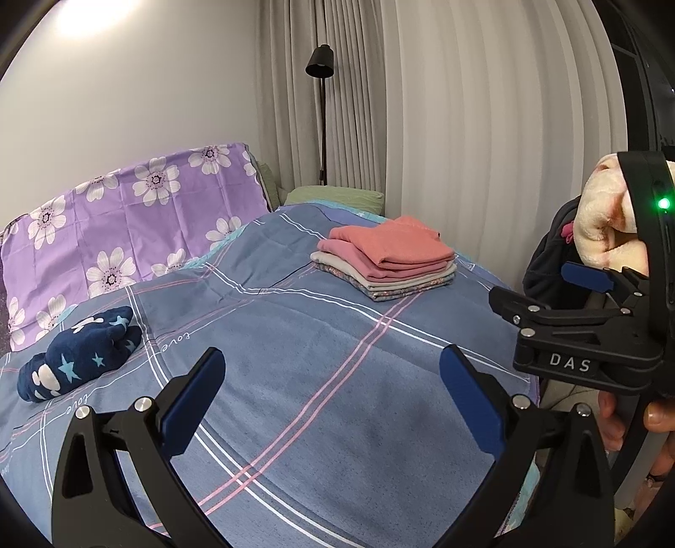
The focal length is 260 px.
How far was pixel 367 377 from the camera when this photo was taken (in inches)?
12.82

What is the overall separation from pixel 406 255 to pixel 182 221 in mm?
1006

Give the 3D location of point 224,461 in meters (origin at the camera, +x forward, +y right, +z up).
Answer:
(0.216, -0.128, -0.215)

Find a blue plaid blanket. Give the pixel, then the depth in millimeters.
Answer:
(295, 358), 355 millimeters

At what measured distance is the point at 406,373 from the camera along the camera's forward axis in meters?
0.328

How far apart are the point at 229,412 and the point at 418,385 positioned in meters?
0.253

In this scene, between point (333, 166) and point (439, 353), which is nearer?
point (439, 353)

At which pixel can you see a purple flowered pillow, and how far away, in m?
[126,219], 0.819 m

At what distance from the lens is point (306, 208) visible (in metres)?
0.979

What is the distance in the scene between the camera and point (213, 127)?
124.0cm

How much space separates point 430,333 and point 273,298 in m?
0.311

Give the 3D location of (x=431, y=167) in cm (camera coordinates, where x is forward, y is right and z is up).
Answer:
(97.9, 40.0, 44.5)

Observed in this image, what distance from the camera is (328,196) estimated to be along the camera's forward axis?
3.828 ft

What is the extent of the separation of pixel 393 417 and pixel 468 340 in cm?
18.9

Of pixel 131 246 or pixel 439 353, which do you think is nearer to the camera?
pixel 439 353

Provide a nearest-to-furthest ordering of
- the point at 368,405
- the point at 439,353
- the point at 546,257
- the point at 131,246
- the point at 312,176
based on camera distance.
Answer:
the point at 368,405 < the point at 439,353 < the point at 546,257 < the point at 131,246 < the point at 312,176

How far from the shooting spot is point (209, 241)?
107.2 cm

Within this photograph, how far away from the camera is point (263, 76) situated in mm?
1293

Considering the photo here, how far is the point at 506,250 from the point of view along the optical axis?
89.0 cm
